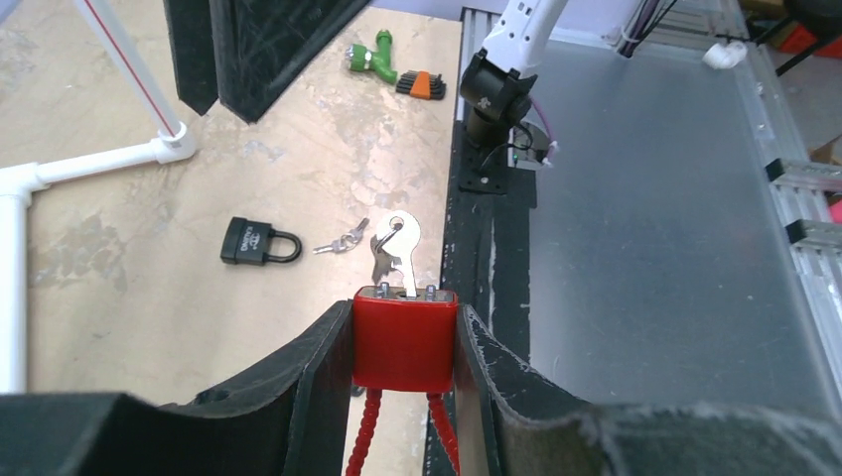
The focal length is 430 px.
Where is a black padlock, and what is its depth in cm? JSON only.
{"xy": [249, 235], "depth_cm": 50.7}
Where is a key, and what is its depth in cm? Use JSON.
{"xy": [404, 237], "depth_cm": 14.0}
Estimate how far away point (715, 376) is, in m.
0.515
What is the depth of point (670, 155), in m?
0.674
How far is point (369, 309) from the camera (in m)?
0.132
